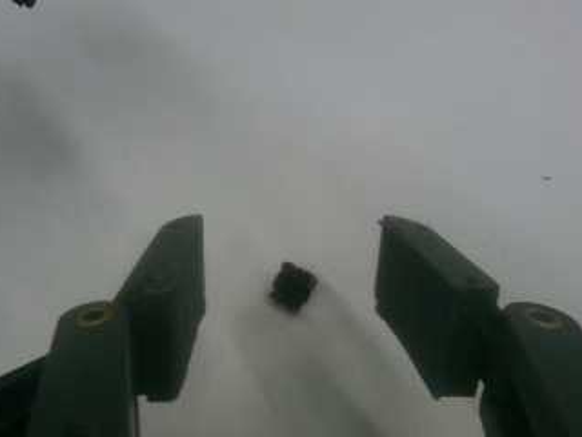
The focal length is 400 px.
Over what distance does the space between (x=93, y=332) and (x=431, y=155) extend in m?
0.145

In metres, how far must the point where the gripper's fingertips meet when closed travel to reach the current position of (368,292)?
0.034

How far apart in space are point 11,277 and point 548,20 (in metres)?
0.288

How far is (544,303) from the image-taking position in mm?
130

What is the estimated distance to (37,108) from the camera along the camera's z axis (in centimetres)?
17.5

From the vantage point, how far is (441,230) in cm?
14.5

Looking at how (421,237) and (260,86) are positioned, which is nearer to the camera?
(421,237)

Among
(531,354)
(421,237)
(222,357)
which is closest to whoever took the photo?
(531,354)

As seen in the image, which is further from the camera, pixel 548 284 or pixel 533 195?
pixel 533 195

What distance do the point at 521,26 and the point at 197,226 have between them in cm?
22.6

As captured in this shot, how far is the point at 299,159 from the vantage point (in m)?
0.162

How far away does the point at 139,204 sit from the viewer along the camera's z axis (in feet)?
0.476

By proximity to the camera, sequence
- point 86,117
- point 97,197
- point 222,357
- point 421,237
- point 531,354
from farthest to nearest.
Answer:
1. point 86,117
2. point 97,197
3. point 222,357
4. point 421,237
5. point 531,354

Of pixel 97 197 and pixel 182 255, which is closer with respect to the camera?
pixel 182 255

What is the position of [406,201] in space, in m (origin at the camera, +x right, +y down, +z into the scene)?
(0.043, -0.006, 0.152)

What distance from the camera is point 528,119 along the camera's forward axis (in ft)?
0.594

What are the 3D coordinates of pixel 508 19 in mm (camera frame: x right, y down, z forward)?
(120, -111, 230)

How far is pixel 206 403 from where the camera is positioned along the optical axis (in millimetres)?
107

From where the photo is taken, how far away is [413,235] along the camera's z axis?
0.089 metres

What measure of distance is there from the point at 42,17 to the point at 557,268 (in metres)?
0.284

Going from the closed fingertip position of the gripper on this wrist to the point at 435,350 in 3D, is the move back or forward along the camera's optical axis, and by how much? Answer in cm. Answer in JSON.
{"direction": "back", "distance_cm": 3.5}

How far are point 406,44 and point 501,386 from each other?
0.621 ft

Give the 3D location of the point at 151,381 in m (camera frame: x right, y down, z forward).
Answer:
(-0.025, 0.029, 0.068)

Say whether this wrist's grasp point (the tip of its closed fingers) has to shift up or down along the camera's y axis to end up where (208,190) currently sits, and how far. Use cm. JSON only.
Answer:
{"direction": "up", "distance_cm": 1.9}

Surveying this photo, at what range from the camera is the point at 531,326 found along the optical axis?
67 millimetres

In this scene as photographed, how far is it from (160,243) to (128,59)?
15.8 centimetres

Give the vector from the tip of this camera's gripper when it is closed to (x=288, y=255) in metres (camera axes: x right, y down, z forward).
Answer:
(0.000, 0.004, 0.023)
